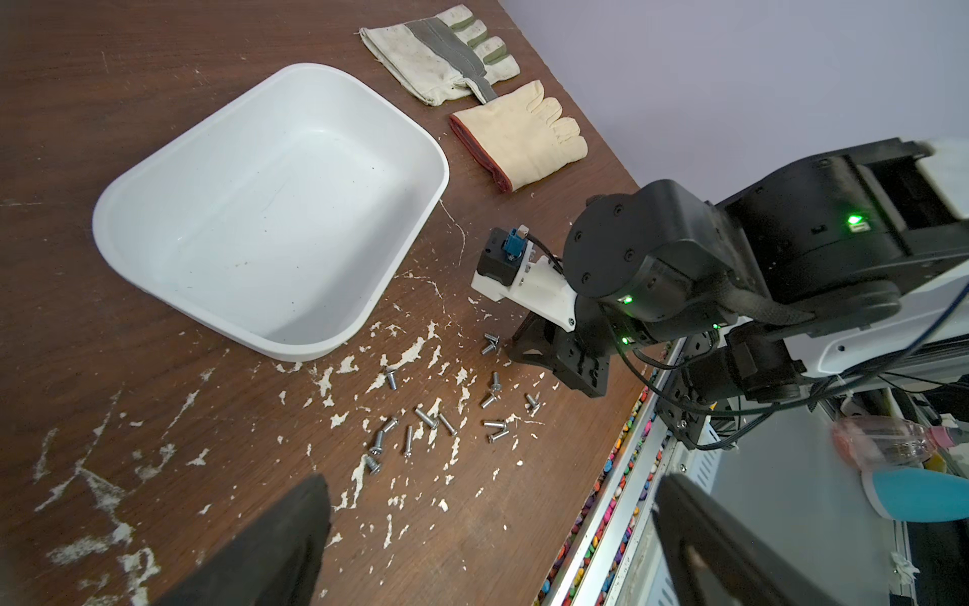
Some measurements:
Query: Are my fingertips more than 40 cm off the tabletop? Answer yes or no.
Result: No.
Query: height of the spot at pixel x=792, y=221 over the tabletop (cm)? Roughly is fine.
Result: About 26 cm.
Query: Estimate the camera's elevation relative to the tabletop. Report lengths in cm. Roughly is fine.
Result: About 30 cm.
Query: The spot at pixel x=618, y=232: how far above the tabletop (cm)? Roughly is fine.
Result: About 22 cm.
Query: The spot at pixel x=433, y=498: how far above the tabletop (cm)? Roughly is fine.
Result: About 0 cm.
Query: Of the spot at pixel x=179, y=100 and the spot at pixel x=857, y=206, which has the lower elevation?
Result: The spot at pixel x=179, y=100.
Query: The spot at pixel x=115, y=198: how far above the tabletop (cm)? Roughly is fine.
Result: About 6 cm.
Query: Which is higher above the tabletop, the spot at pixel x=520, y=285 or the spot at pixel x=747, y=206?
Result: The spot at pixel x=747, y=206.
